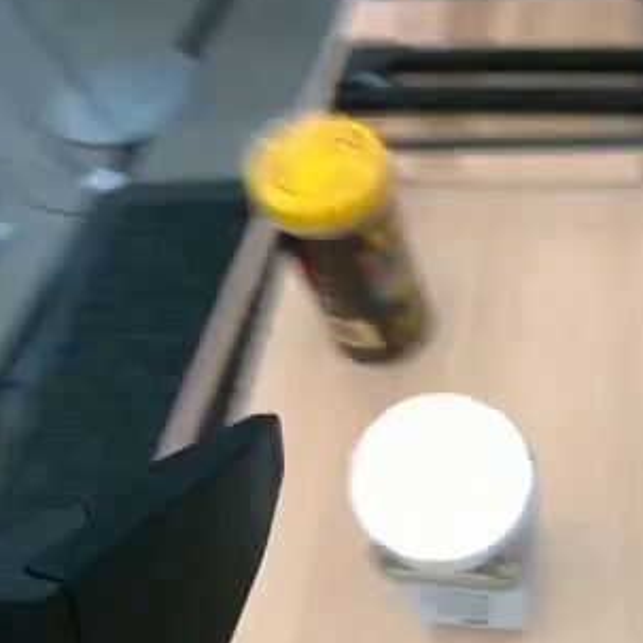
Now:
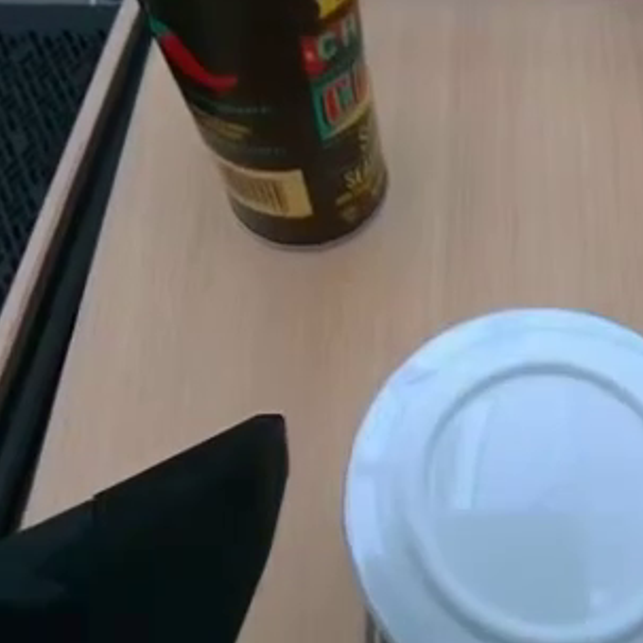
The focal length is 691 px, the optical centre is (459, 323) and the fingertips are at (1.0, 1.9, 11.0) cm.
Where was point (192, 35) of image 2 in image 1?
[306, 260]
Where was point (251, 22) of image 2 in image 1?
[335, 257]
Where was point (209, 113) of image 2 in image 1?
[317, 293]
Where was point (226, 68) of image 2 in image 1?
[325, 274]
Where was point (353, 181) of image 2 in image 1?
[405, 324]
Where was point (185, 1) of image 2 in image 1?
[303, 246]
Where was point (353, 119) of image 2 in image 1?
[401, 291]
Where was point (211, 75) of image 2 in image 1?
[317, 275]
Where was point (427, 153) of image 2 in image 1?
[460, 299]
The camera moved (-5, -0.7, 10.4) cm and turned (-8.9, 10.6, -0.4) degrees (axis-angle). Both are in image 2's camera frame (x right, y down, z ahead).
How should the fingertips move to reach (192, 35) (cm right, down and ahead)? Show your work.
Same point in image 1: (306, 260)
Lens distortion: small
Corrected for the turn = (306, 260) rotated by (8.9, -10.6, 0.4) degrees = (159, 140)
Parallax in y = 140 - 35 = 105 px
Pixels from centre = 140 - 323 = -183 px
Depth = (focal length × move down - pixels from centre × move ahead) / parallax = (691 × (-0.7) - (-183) × 10.4) / 105 = (-483.7 - (-1903.2)) / 105 = 1419.5 / 105 = 13.5 cm
Right of the camera = (x - centre x) × depth / focal length = (192 - 459) × 13.5 / 691 = -5.2 cm
Down from the camera = (y - centre y) × depth / focal length = (35 - 323) × 13.5 / 691 = -5.6 cm
Offset = (right, down, depth) - fingertips = (-5.2, -5.6, 13.5) - (1.0, 1.9, 11.0) = (-6.2, -7.5, 2.5) cm
Between the fingers? no
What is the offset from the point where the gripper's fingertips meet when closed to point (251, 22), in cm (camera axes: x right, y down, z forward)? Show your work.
Same point in image 1: (335, 257)
Lens distortion: small
Corrected for the turn = (335, 257) rotated by (8.9, -10.6, 0.4) degrees = (192, 138)
Parallax in y = 138 - 22 = 116 px
Pixels from centre = 138 - 323 = -185 px
Depth = (focal length × move down - pixels from centre × move ahead) / parallax = (691 × (-0.7) - (-185) × 10.4) / 116 = (-483.7 - (-1924)) / 116 = 1440.3 / 116 = 12.4 cm
Right of the camera = (x - centre x) × depth / focal length = (251 - 459) × 12.4 / 691 = -3.7 cm
Down from the camera = (y - centre y) × depth / focal length = (22 - 323) × 12.4 / 691 = -5.4 cm
Offset = (right, down, depth) - fingertips = (-3.7, -5.4, 12.4) - (1.0, 1.9, 11.0) = (-4.7, -7.3, 1.4) cm
Between the fingers? no
